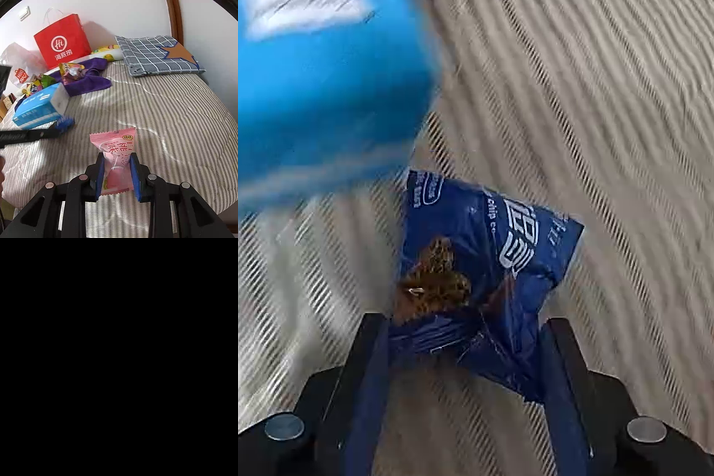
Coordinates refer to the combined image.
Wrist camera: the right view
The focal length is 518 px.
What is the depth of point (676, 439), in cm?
7.4
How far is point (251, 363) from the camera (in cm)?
12.2
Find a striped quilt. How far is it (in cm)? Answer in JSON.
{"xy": [707, 131], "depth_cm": 20.2}
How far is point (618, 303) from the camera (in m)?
0.15
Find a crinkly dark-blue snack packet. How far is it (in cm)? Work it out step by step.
Position in the image: (485, 275)
Edges: (457, 364), (497, 192)
Apparent size = sqrt((497 - 457)^2 + (364 - 192)^2) = 177 px
True size: about 4.6 cm
Depth = focal length * true size / apparent size = 518 * 4.6 / 177 = 13.5 cm
